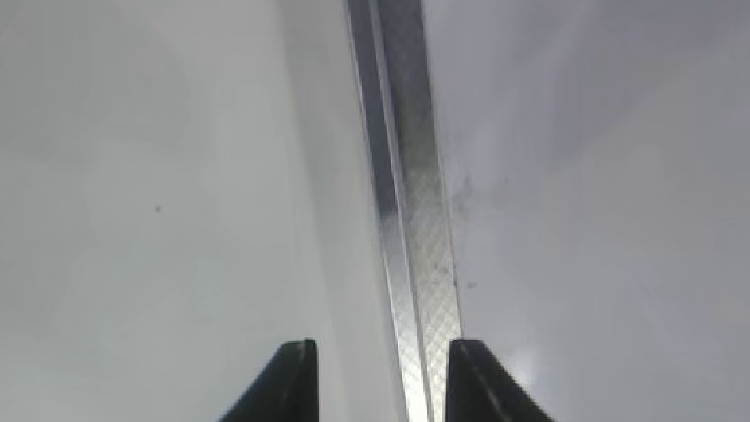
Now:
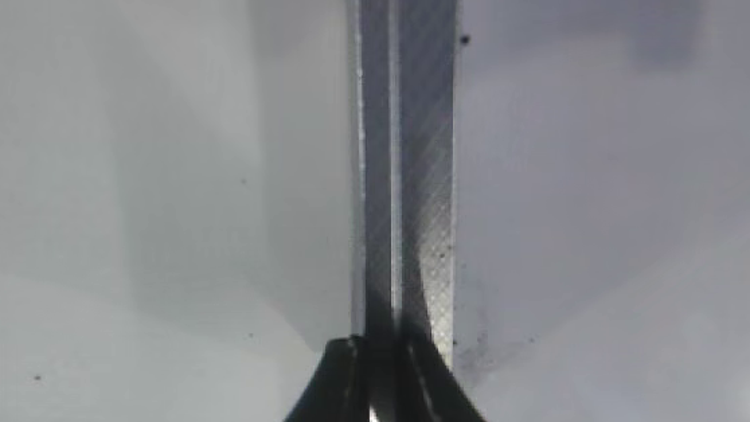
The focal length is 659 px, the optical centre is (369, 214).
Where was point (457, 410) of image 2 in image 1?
on the gripper
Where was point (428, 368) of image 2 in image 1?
on the gripper
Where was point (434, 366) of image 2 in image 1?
on the gripper
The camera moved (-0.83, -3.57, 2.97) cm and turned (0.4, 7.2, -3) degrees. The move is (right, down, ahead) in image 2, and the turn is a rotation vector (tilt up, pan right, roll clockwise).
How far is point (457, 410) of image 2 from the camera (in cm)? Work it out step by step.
Same point in image 1: it moves with the camera, so can't triangulate
Depth ≈ 9.1 cm
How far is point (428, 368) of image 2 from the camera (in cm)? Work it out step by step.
Same point in image 1: it moves with the camera, so can't triangulate
Depth ≈ 10.2 cm
